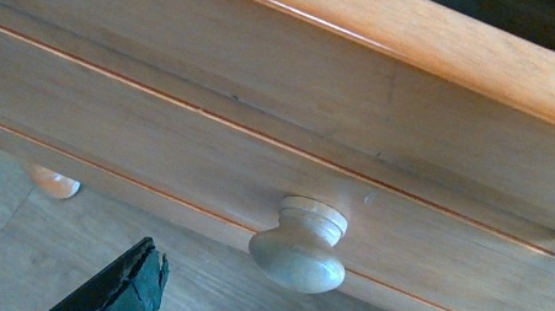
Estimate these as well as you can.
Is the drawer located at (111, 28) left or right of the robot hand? left
